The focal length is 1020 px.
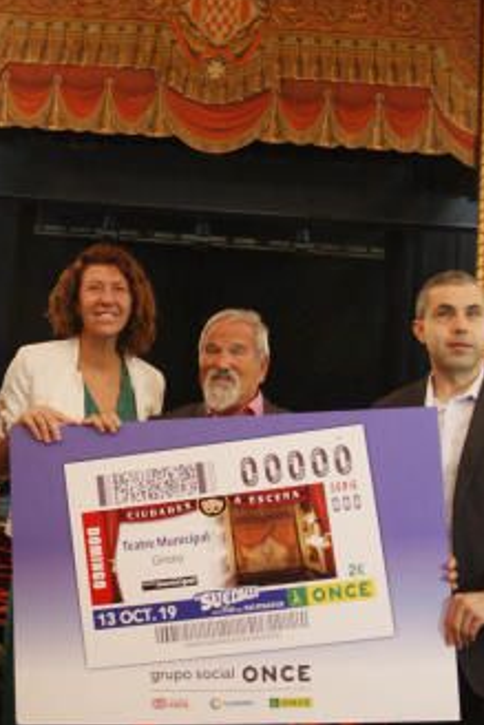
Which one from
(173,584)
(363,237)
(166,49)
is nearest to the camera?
(173,584)

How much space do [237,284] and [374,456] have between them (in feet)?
38.6

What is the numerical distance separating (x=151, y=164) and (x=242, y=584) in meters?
10.1

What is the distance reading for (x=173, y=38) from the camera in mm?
10307

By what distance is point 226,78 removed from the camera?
10.3 m

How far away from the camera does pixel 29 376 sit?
2374 mm

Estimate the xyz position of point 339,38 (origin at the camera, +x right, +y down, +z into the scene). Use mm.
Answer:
(958, -3240, 10424)

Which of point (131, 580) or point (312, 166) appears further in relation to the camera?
point (312, 166)

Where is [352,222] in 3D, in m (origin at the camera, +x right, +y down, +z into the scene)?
(1.25, -1.60, 11.91)

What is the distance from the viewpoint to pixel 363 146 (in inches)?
409

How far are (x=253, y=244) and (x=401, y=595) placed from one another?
1115 cm

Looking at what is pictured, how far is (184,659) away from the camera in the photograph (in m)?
1.99

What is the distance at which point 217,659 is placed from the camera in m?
1.99

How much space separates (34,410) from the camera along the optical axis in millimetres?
2088

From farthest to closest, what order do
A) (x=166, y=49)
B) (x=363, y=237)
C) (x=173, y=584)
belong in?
(x=363, y=237), (x=166, y=49), (x=173, y=584)

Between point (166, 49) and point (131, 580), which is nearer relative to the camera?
point (131, 580)

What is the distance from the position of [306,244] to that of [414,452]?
1116cm

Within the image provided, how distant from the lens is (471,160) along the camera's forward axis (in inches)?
421

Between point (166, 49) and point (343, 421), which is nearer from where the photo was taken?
point (343, 421)

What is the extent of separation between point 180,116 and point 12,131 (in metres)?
2.28

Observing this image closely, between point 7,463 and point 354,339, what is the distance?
11.3m

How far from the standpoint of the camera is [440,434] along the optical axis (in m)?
2.21

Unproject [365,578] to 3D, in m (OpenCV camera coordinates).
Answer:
(0.24, 0.42, 2.00)
